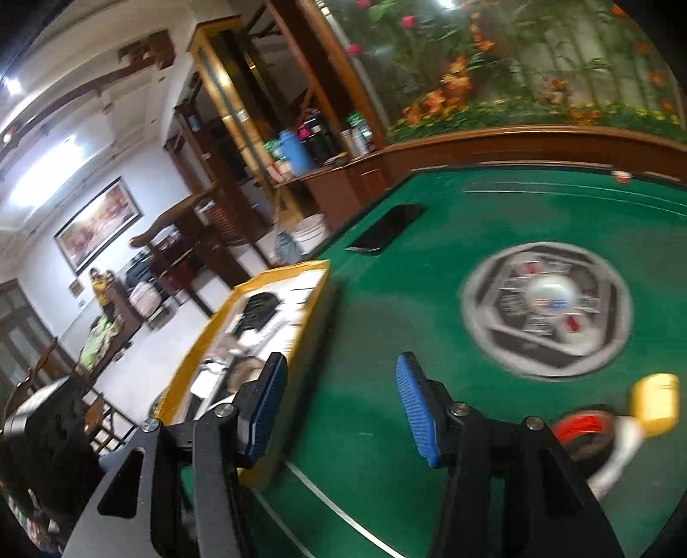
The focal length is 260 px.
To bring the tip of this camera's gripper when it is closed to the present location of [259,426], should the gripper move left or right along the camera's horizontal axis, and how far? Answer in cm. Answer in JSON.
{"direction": "left", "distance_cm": 2.8}

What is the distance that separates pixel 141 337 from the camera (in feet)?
9.759

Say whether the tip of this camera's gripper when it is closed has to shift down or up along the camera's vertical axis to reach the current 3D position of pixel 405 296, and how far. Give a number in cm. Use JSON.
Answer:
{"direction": "up", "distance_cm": 2.7}

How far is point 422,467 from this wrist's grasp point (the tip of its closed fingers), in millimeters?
109

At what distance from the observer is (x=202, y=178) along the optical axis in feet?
12.508

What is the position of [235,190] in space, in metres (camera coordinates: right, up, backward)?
(-1.534, 1.405, -3.374)

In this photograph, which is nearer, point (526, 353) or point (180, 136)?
point (526, 353)

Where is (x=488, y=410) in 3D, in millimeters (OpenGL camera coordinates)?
(110, -91, -161)

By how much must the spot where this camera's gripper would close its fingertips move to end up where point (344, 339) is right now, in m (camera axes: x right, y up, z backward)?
(0.001, -0.021, -0.164)

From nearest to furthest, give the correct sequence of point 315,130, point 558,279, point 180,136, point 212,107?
point 558,279 → point 315,130 → point 212,107 → point 180,136

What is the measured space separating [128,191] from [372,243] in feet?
17.372

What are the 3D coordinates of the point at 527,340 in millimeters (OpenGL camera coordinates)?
(161, -45, -186)

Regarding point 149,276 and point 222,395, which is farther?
point 149,276

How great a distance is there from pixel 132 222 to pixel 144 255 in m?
0.714

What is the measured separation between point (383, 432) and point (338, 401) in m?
0.057

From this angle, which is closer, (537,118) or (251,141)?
(537,118)

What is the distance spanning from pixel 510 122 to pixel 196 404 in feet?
4.668

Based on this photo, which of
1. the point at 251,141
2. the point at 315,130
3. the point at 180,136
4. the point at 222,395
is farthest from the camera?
the point at 180,136

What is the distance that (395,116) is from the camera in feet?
4.064

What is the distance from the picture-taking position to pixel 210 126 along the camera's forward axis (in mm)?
3080

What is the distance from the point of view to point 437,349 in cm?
22.9

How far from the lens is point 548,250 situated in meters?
0.248

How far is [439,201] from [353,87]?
3.952ft

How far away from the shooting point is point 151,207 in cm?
376.8

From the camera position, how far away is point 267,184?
2.205m

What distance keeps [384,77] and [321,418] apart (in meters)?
1.548

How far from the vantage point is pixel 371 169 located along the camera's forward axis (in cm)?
144.3
